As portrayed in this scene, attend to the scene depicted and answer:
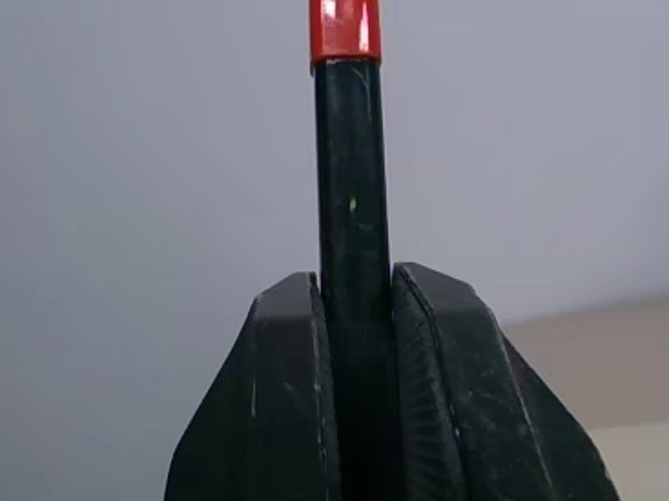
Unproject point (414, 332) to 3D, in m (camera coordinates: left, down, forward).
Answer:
(-0.009, 0.009, 0.081)

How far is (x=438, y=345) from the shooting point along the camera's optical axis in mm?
75

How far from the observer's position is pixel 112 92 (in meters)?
0.749

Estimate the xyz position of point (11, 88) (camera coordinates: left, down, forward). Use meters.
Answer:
(0.367, -0.185, 0.787)

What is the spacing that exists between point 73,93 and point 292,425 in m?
0.776

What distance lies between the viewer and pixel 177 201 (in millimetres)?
760

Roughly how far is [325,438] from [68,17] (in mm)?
783

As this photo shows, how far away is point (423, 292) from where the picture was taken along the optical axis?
8.7cm

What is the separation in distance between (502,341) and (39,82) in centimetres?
80.2

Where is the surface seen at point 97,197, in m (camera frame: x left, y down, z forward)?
(0.266, -0.059, 0.790)

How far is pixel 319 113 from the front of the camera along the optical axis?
0.347 feet

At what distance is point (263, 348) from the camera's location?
7.6 cm

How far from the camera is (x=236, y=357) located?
0.255 ft

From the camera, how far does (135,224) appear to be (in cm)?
78.5

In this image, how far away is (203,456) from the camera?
0.066 m

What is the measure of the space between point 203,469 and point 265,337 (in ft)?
0.057

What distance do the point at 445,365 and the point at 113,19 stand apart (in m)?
0.746
